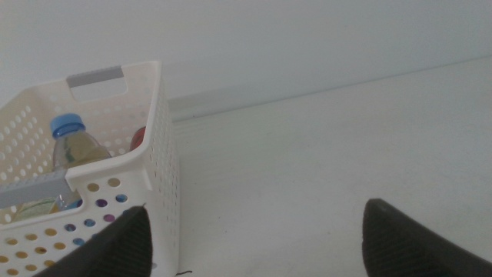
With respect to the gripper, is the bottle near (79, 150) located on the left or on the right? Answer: Left
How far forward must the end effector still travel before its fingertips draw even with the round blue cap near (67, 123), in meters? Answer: ~0.268 m
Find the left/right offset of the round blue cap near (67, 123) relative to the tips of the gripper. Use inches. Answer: Left 7.9 in
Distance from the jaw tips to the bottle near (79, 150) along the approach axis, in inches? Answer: ~9.3 in
